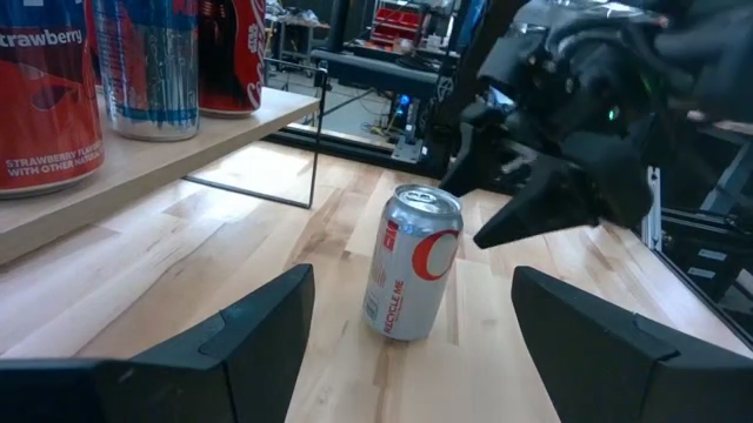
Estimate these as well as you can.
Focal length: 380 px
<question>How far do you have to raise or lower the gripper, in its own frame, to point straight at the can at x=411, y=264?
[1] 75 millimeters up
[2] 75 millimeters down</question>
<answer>2</answer>
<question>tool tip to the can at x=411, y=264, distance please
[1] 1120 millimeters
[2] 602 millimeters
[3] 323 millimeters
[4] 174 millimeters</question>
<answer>4</answer>
